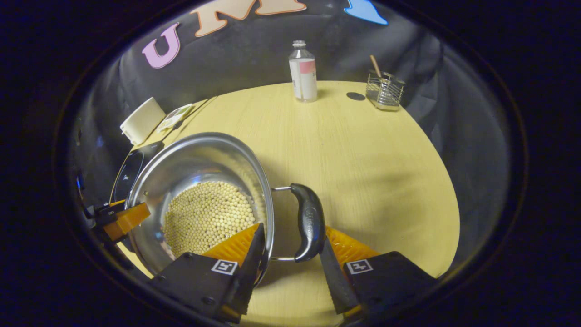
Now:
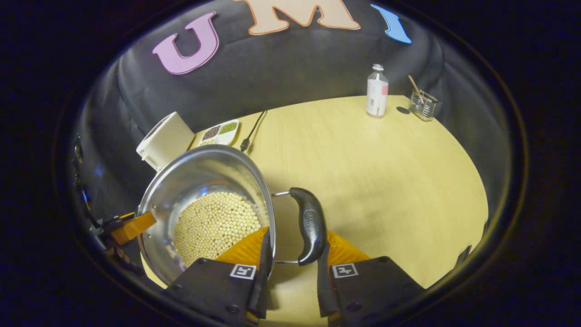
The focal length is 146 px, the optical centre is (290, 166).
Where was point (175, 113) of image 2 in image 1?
[152, 98]
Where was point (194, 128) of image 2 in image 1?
[166, 110]
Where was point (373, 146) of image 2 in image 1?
[267, 130]
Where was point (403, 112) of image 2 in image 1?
[354, 99]
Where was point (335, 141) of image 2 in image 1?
[236, 124]
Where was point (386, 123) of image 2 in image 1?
[311, 107]
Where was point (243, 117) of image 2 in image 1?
[198, 102]
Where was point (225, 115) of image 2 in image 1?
[187, 100]
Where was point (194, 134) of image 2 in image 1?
[165, 115]
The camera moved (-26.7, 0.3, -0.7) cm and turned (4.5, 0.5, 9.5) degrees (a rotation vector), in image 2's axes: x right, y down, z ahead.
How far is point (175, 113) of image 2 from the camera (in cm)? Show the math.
Match in image 1: (152, 98)
Lens distortion: too large to triangulate
Estimated depth: about 38.8 cm
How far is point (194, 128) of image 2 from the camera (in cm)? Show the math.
Match in image 1: (166, 110)
Lens distortion: too large to triangulate
Estimated depth: about 50.5 cm
